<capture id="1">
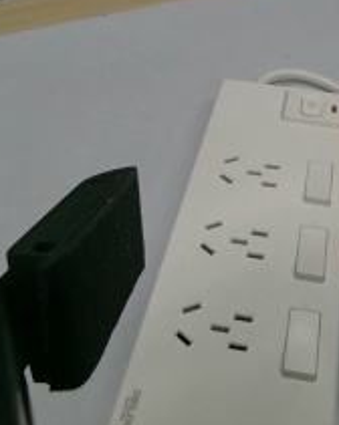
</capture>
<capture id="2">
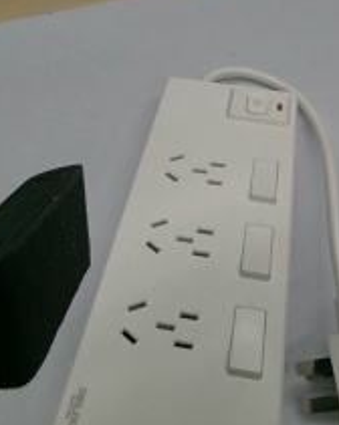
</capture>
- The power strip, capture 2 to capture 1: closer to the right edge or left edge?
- right edge
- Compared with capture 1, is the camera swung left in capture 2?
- no
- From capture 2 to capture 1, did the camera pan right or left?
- left
